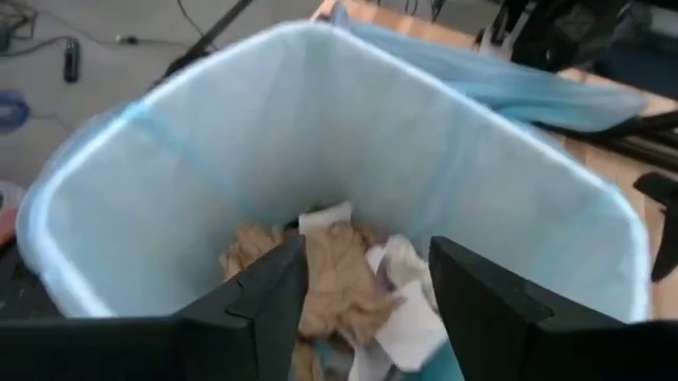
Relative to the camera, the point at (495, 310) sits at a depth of 2.7 in.
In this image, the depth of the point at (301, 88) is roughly 8.8 in.
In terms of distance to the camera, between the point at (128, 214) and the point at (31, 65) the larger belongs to the point at (31, 65).
